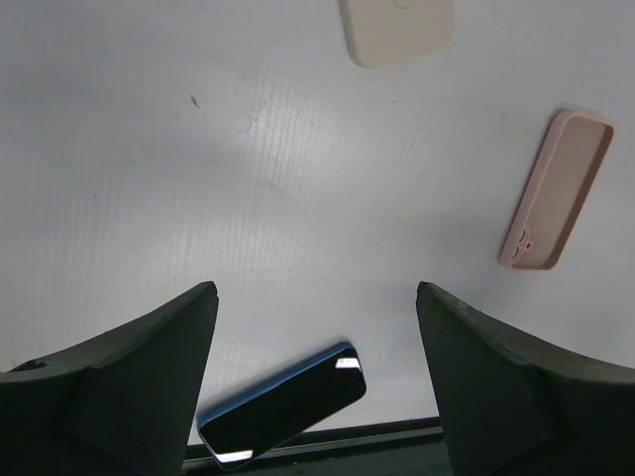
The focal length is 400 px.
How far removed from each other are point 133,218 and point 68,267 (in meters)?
0.049

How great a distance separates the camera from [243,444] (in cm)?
33.5

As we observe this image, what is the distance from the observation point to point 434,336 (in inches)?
5.00

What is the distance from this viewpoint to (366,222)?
0.303 meters

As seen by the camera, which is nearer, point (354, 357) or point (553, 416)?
point (553, 416)

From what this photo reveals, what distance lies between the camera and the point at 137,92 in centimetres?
21.8

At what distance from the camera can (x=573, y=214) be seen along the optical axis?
1.247 ft

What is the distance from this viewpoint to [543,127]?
32.8 cm

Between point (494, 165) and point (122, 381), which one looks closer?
point (122, 381)

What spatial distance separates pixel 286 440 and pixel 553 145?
1.137ft

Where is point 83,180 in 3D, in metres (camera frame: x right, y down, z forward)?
(-0.133, -0.033, 0.225)

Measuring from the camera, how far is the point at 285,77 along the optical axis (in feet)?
0.795

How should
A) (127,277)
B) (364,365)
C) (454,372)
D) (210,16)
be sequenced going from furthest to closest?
(364,365), (127,277), (210,16), (454,372)

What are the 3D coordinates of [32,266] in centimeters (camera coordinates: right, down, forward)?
(-16.9, 1.7, 23.3)

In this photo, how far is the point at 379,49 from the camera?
0.248m

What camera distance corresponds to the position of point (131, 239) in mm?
247

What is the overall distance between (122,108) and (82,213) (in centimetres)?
6.5

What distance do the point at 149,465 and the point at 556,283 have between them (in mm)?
439

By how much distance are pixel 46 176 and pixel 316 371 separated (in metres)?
0.240

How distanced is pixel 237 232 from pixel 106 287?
0.091 metres

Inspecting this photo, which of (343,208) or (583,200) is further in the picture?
(583,200)

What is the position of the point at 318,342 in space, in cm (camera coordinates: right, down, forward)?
(0.0, 8.9, 33.2)

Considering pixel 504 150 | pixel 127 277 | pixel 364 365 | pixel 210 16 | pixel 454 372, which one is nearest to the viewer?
pixel 454 372
